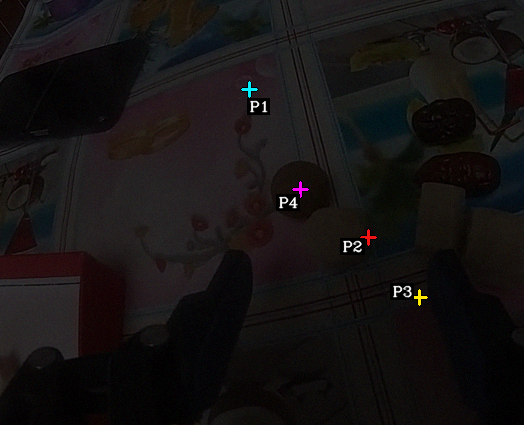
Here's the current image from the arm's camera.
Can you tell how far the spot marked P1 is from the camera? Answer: 203 mm.
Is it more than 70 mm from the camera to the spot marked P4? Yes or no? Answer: Yes.
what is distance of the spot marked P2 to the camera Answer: 136 mm.
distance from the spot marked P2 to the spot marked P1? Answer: 109 mm.
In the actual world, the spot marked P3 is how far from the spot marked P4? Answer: 58 mm.
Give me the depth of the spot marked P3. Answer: 131 mm.
